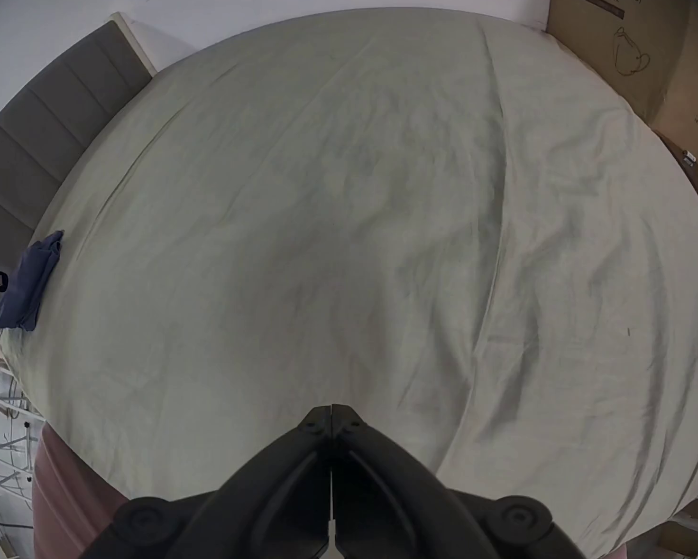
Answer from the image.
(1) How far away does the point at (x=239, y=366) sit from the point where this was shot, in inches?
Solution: Its depth is about 6.4 in.
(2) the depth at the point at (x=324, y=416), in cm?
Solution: 9.1 cm, roughly.
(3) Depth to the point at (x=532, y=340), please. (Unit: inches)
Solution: The depth is 5.7 in.
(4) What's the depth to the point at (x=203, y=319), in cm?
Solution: The point at (x=203, y=319) sits about 18.2 cm away.
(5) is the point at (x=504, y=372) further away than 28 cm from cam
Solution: No
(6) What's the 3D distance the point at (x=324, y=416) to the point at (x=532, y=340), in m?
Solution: Roughly 0.139 m.
